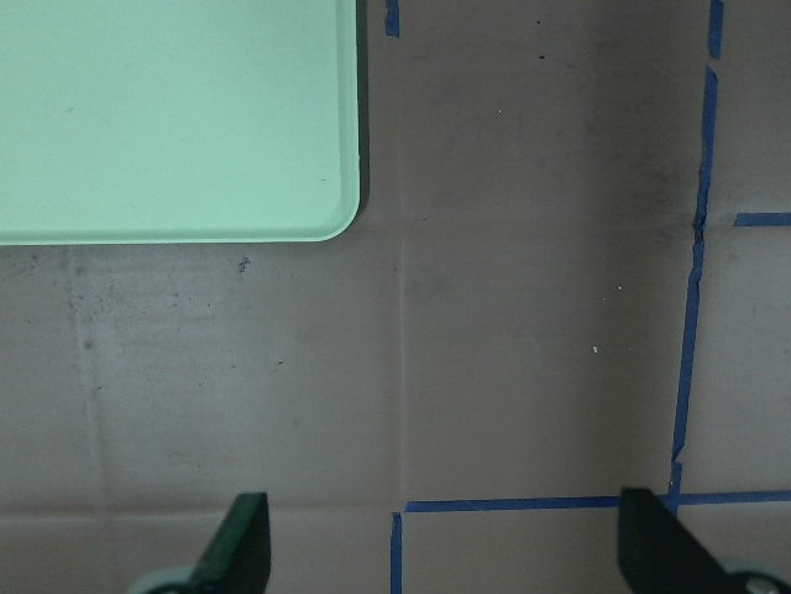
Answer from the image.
<question>Which direction along each gripper axis, and how far, to get the fingertips on the pale green tray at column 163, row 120? Answer in a sentence.</question>
<answer>Move the gripper 7.2 in left, 6.2 in up and 10.5 in forward.</answer>
